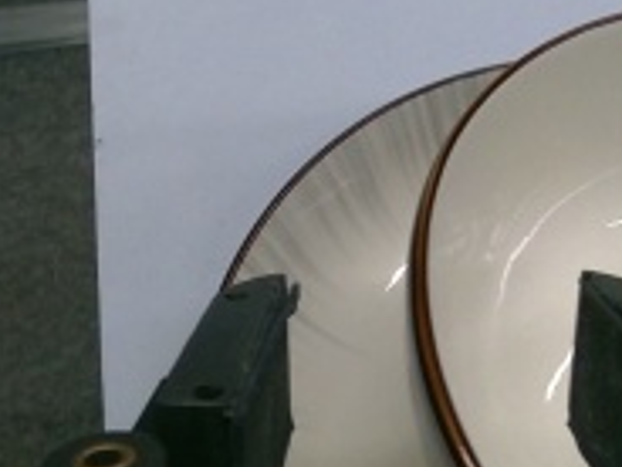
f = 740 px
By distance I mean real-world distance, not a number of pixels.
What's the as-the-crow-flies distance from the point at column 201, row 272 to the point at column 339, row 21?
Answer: 9.9cm
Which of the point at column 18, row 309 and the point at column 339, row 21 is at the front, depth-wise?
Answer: The point at column 339, row 21
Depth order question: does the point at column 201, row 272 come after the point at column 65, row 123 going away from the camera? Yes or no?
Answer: No
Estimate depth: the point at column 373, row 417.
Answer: 16.2cm
